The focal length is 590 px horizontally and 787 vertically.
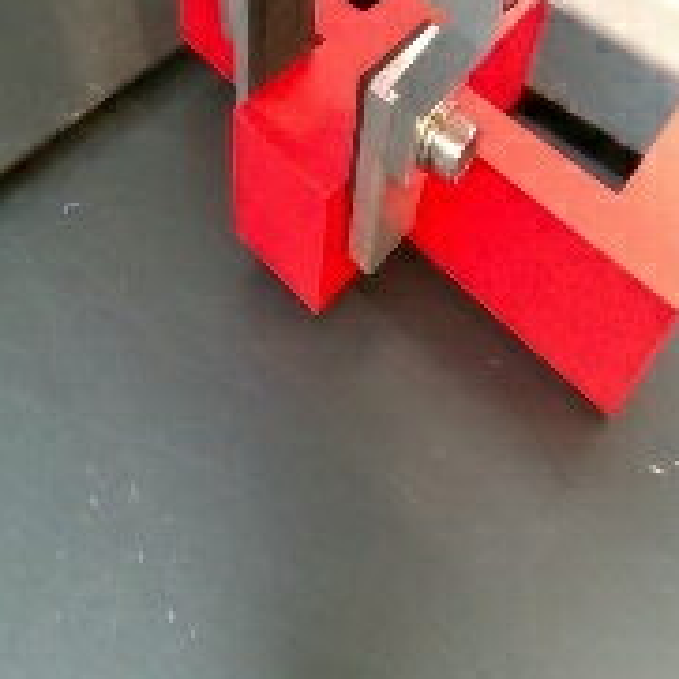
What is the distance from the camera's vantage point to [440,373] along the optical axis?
148 millimetres

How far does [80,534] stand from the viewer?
120 millimetres

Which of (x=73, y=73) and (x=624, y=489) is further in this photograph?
(x=73, y=73)

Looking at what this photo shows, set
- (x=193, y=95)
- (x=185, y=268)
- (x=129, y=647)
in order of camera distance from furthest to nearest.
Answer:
(x=193, y=95) → (x=185, y=268) → (x=129, y=647)

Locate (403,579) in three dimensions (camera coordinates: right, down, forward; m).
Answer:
(0.013, 0.036, 0.123)

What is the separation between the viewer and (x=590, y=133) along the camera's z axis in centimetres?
19.0

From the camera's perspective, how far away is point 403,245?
6.62 inches

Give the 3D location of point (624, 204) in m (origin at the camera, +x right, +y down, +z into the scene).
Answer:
(0.067, -0.024, 0.143)

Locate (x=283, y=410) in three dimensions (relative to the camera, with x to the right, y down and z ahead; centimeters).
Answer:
(-1.3, 1.3, 13.9)

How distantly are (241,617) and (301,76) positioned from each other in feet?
0.324

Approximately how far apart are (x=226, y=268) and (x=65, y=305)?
0.043m

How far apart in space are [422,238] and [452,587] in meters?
0.065

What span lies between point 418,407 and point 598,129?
98mm

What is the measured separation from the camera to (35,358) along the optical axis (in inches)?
5.50

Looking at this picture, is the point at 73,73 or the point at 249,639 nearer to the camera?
the point at 249,639

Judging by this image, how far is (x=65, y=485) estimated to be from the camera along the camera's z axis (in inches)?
4.92

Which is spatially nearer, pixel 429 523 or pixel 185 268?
pixel 429 523

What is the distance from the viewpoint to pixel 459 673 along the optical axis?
0.115 meters

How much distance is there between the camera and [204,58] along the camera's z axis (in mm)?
191

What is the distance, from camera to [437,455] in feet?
0.451

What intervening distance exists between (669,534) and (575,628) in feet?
0.095

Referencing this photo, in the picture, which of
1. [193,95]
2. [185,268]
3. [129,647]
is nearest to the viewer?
[129,647]

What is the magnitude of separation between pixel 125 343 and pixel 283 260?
4.3 cm
